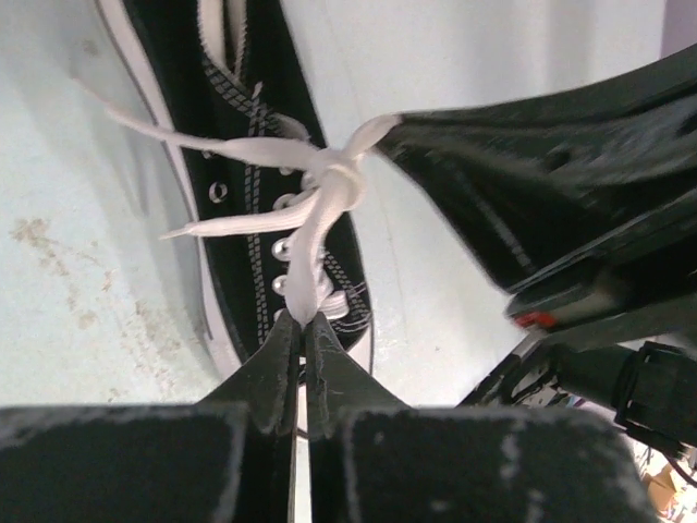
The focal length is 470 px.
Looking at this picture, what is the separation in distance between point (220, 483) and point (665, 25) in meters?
0.64

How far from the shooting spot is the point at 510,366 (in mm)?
442

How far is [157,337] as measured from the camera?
0.670 ft

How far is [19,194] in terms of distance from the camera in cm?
15.6

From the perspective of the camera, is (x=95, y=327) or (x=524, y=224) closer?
(x=524, y=224)

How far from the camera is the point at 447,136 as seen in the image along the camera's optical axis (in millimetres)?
162

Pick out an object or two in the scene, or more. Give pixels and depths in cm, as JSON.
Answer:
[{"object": "brown stain", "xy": [32, 230], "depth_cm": 16.1}]

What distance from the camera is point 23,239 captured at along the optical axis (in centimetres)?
16.0

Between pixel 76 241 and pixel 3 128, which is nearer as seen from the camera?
pixel 3 128

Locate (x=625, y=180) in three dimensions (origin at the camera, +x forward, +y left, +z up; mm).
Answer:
(112, -63, 19)

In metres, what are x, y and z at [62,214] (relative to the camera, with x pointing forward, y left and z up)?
(0.167, 0.107, 0.018)

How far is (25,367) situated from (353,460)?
0.19 metres

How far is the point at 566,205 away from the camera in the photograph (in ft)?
0.45

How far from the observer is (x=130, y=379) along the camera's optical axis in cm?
20.0

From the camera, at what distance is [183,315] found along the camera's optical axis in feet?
0.69

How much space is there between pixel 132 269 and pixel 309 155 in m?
0.09

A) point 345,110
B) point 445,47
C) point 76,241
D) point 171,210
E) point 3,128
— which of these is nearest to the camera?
point 3,128

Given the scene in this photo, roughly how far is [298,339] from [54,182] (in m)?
0.12
